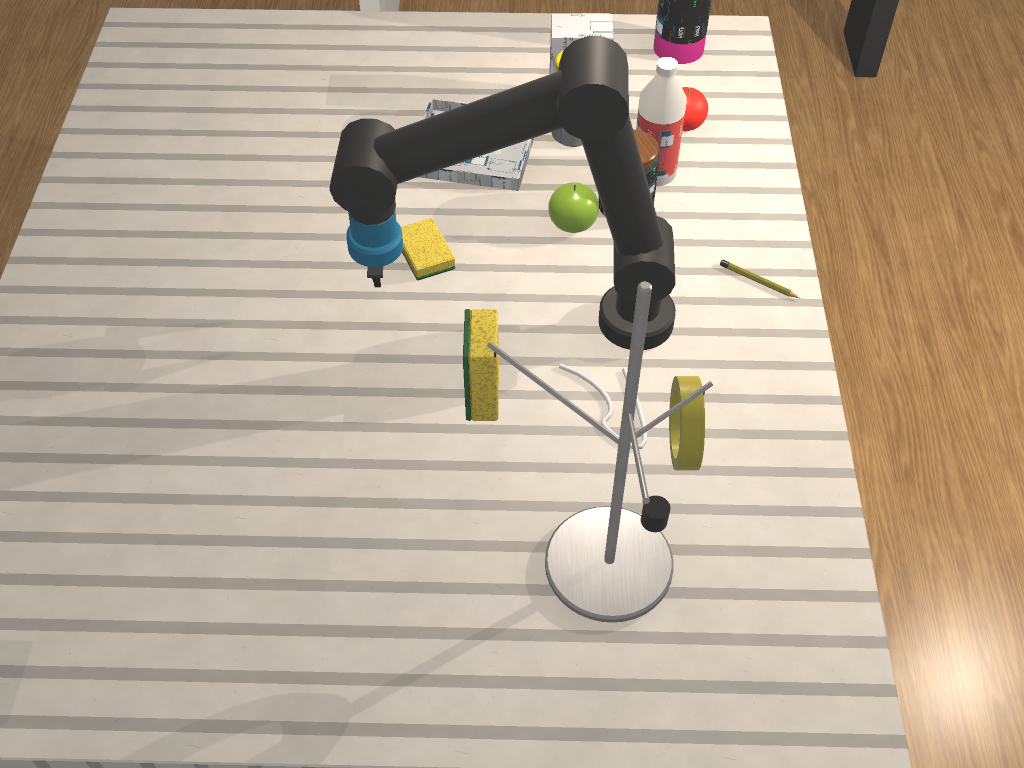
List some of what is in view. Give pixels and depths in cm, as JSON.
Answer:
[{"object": "sponge", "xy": [426, 249], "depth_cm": 169.5}]

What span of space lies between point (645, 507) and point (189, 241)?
98.8 centimetres

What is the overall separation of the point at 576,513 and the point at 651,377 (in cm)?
24.9

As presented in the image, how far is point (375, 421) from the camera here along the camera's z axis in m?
1.533

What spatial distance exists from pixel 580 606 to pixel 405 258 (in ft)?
2.032

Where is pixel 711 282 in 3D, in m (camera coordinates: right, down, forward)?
(0.289, -0.147, 1.687)

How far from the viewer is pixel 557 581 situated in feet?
4.498

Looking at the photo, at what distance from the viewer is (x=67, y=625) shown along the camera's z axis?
1.352 m

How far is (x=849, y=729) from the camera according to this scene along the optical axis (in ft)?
4.180

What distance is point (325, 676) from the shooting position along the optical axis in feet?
4.306

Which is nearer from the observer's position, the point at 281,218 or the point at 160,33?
the point at 281,218

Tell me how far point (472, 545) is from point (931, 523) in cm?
116.1

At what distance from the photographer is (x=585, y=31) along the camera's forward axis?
5.918ft

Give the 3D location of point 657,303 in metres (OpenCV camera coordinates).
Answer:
(0.197, -0.109, 1.576)

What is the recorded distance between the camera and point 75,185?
1.816m

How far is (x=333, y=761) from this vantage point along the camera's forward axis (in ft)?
4.109

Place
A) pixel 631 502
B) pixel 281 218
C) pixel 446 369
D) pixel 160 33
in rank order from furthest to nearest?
pixel 160 33
pixel 281 218
pixel 446 369
pixel 631 502

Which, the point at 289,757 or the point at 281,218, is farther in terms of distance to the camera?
the point at 281,218
